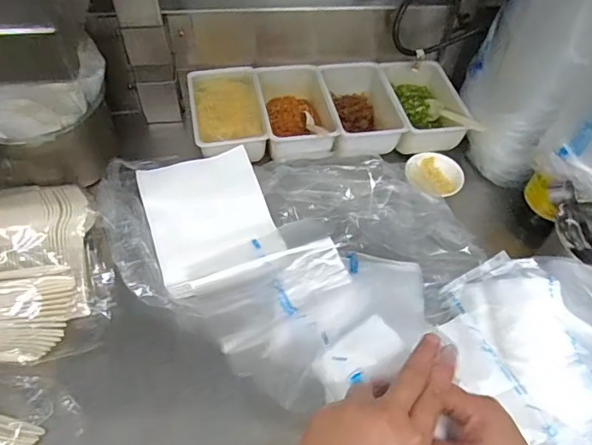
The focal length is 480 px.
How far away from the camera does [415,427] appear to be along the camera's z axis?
296mm

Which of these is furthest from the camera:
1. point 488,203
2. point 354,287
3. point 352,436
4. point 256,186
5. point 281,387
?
point 488,203

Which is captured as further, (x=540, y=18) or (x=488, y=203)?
(x=488, y=203)

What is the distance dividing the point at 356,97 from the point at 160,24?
0.27m

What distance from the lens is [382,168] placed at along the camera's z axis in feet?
1.98

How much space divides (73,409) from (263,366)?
0.18 meters

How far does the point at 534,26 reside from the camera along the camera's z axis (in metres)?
0.51

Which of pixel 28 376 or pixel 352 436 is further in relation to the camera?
pixel 28 376

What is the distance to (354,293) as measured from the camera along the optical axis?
1.592 ft

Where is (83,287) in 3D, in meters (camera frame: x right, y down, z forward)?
(-0.226, 0.070, 0.509)

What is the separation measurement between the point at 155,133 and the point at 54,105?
19.2cm

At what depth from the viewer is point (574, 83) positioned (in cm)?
48.2

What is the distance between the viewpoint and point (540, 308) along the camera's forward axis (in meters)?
0.49

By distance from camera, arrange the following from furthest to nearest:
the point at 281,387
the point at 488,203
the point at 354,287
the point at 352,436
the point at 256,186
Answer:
the point at 488,203
the point at 256,186
the point at 354,287
the point at 281,387
the point at 352,436

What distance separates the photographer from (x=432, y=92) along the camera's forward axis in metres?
0.68

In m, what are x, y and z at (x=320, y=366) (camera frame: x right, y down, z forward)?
(0.020, 0.116, 0.387)

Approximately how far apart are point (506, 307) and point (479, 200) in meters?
0.19

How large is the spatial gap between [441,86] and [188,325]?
0.46 metres

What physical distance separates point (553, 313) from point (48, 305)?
0.51 m

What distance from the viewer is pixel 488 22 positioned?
610 millimetres

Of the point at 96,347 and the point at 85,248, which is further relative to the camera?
the point at 85,248

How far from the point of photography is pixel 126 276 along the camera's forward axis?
0.51 metres

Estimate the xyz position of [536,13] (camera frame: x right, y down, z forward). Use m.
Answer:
(0.253, -0.220, 0.505)
